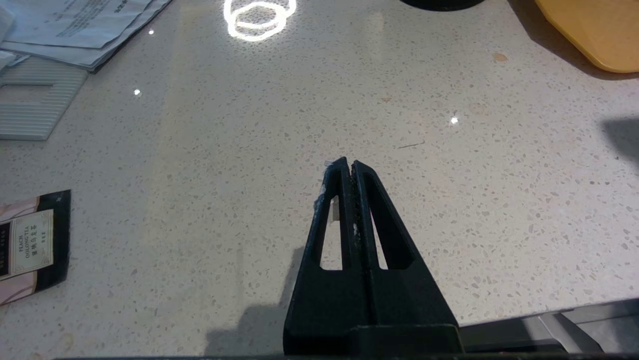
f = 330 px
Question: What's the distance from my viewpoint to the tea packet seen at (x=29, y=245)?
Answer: about 25.6 cm

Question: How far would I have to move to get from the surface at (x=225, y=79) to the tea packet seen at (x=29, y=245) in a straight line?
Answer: about 22.9 cm

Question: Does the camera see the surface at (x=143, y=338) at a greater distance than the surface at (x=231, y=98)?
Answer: no

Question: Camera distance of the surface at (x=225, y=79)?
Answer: about 34.8 cm

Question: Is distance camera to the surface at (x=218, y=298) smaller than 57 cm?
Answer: yes

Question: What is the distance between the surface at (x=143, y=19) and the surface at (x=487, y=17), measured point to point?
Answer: about 42.4 cm

